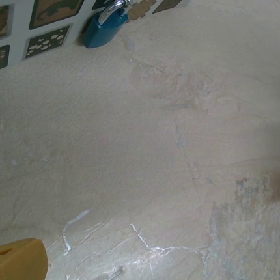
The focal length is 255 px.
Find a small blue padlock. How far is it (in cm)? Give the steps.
Location: (106, 26)
Opposite edges: (97, 14), (116, 32)
Apparent span = √((116 - 97)² + (32 - 14)²) = 26 px
True span ≈ 1.6 cm
Distance = focal length · true span / apparent span = 255 · 1.6 / 26 = 15.7 cm
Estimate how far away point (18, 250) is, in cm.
8.0
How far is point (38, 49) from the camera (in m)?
0.150
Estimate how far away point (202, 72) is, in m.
0.238
